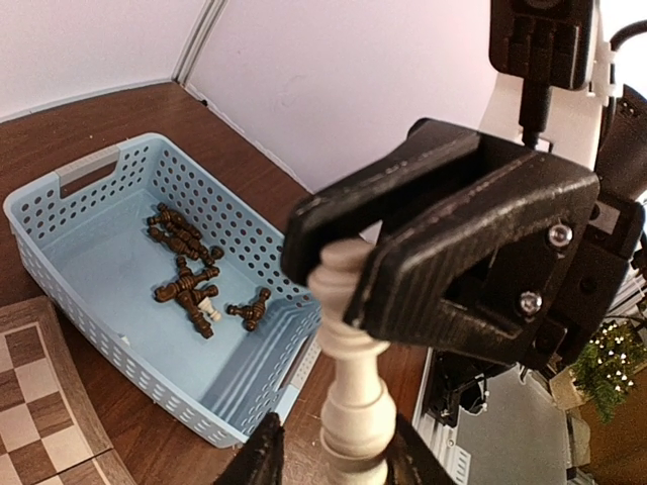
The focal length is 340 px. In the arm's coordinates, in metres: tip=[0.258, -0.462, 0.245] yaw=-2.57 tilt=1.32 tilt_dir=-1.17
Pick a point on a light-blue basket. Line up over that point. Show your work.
Light-blue basket: pixel (88, 252)
Spot straight below the gripper: (336, 429)
Offset right in the picture ≈ -0.167 m
Offset up in the picture ≈ 0.185 m
Picture right, in the arm's axes = (cos(yaw), sin(yaw)) = (cos(-2.57), sin(-2.57)) = (-0.841, -0.541)
Picture up, in the arm's axes = (-sin(yaw), cos(yaw)) = (0.541, -0.841)
Move = offset right * picture right + offset up * picture up = -0.167 * (-0.841, -0.541) + 0.185 * (0.541, -0.841) = (0.241, -0.065) m
Target = tip + move = (0.258, -0.462) + (0.241, -0.065) = (0.499, -0.527) m
Distance to move = sqrt(0.241^2 + (-0.065)^2) = 0.250 m
Lined up to begin with (within 0.02 m)? 0.250 >= 0.02, so no
